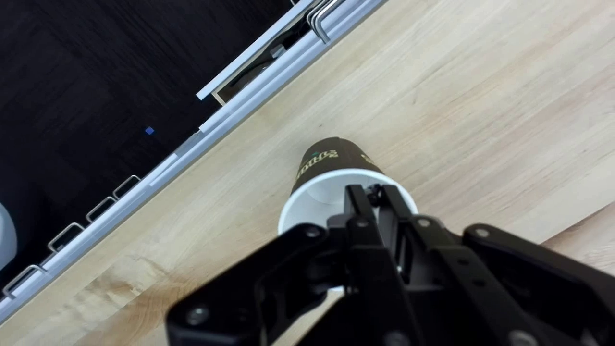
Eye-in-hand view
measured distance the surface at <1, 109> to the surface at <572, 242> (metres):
1.542
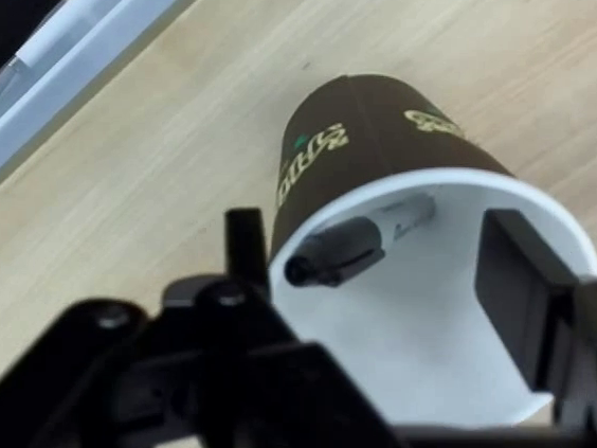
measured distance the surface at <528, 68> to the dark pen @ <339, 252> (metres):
0.130
